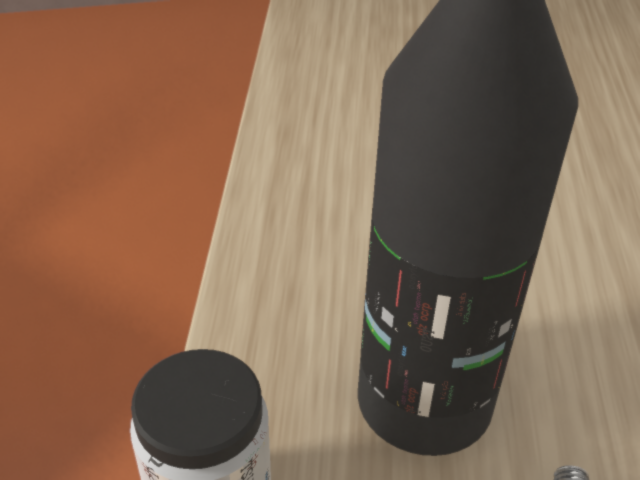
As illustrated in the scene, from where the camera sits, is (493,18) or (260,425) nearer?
(493,18)

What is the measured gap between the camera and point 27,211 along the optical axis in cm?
189.1

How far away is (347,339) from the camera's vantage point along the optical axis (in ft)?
1.848

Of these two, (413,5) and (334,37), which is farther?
(413,5)

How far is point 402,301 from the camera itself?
41.8 cm

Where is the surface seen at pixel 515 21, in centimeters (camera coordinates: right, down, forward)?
(7.8, -8.7, 32.6)

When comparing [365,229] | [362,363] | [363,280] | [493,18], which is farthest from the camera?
[365,229]

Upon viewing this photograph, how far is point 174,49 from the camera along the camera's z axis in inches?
95.78

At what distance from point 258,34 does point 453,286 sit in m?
2.224

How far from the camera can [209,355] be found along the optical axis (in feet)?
1.348

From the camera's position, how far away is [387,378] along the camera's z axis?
1.528 ft

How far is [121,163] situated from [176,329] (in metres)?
0.574

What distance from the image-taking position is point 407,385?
45.7 cm

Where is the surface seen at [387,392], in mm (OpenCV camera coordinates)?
(39, 88, 473)

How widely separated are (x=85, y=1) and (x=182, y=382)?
8.049 ft

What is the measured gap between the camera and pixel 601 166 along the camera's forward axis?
71.1 cm

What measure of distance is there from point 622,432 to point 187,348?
287mm

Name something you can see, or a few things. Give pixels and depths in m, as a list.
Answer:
- jar [200, 419]: 0.383 m
